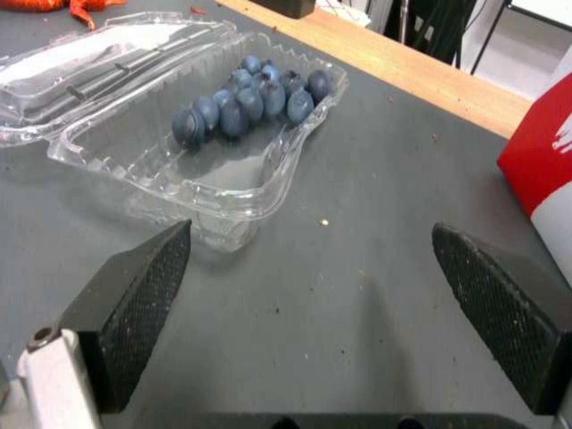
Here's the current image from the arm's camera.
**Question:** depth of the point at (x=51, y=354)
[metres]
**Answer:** 0.06

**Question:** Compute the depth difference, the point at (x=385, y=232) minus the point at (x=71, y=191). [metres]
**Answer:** 0.04

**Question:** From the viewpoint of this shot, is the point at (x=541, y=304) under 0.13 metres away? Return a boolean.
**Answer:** true

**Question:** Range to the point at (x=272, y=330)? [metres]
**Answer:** 0.12

